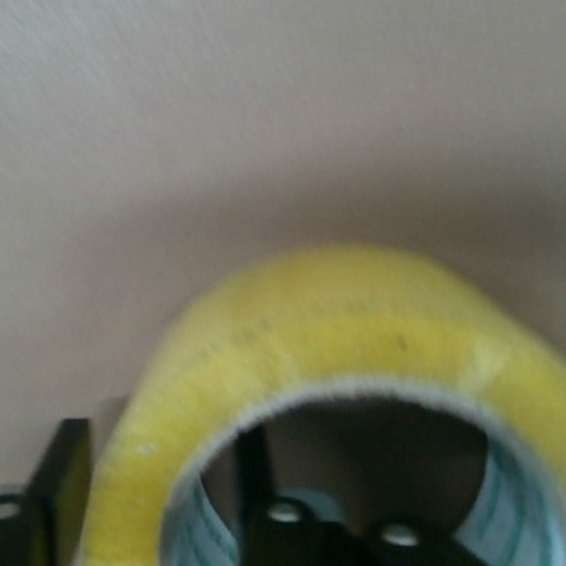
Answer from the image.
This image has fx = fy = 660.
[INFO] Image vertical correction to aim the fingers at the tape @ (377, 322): up
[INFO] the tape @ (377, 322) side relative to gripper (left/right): right
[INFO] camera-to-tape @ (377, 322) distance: 4.5 inches
